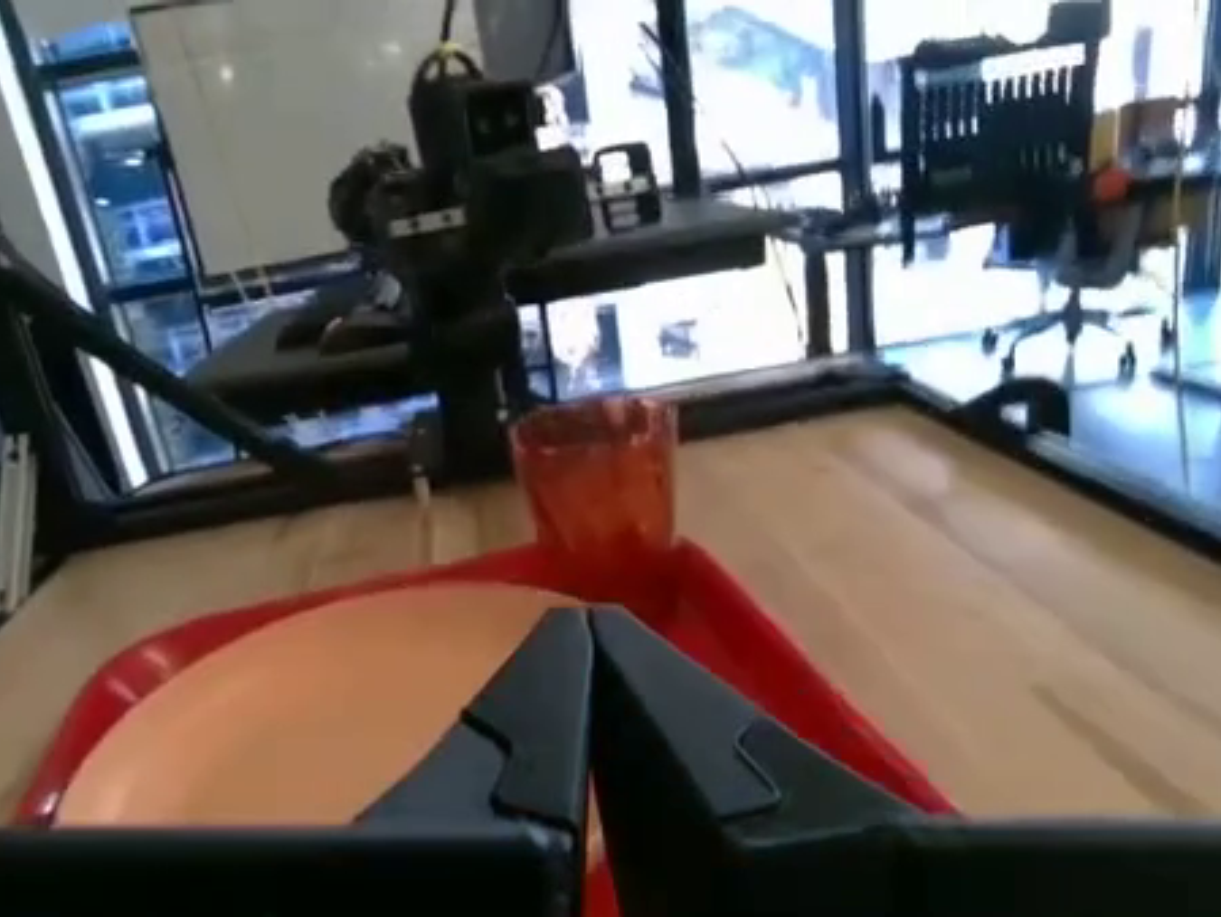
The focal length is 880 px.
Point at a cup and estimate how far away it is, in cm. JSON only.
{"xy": [582, 476], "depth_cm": 44.0}
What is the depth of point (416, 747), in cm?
40.7
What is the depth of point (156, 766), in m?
0.40
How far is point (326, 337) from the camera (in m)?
1.10
